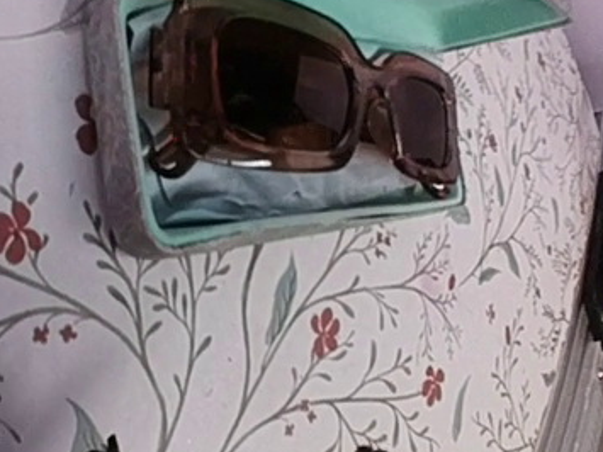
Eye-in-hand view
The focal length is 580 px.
Operator: I'm checking: pixel (x=408, y=437) further than 10cm from the camera?
Robot: yep
Operator: i need the depth for pixel (x=70, y=73)
[centimeters]
Robot: 12.8
Operator: please estimate depth for pixel (x=530, y=153)
[centimeters]
Robot: 37.4
Operator: Pixel (x=133, y=381) — depth (centimeters)?
Robot: 13.0
